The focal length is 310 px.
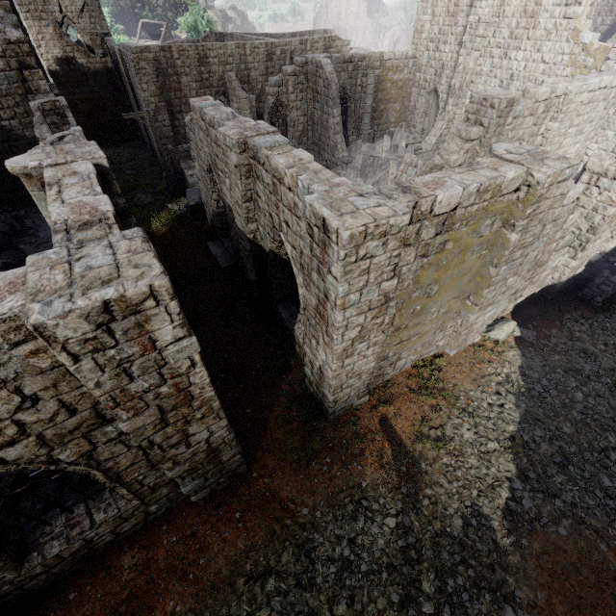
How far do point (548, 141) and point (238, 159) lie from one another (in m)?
14.8

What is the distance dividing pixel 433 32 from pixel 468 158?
57.3 ft

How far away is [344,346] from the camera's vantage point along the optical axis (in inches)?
257

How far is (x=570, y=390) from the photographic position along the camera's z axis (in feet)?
29.9

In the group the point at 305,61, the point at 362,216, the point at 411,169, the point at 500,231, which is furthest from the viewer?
the point at 305,61

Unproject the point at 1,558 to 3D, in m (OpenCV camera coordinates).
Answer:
(-5.06, 4.14, 5.09)

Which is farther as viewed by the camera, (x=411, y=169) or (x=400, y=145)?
(x=400, y=145)

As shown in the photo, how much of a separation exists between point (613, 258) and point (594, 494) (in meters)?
10.8

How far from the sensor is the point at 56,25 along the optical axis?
25.3m

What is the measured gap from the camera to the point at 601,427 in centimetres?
827

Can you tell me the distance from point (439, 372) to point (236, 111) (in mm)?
20083

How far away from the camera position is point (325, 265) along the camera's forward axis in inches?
213

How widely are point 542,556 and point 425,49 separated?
3068cm

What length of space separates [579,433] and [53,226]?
40.1 feet

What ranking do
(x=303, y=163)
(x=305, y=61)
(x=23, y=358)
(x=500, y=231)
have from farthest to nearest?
(x=305, y=61)
(x=500, y=231)
(x=303, y=163)
(x=23, y=358)

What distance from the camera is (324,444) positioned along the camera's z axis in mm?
8266

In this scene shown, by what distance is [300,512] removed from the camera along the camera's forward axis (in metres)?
7.14

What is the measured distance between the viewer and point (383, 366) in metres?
8.86

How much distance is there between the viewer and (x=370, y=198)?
5.18 metres

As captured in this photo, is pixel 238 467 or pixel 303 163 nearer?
pixel 303 163

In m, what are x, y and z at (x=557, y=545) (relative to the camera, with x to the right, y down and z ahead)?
(5.27, 5.00, 6.50)

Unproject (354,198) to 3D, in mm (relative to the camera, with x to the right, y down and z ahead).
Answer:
(785, -1837, 5180)
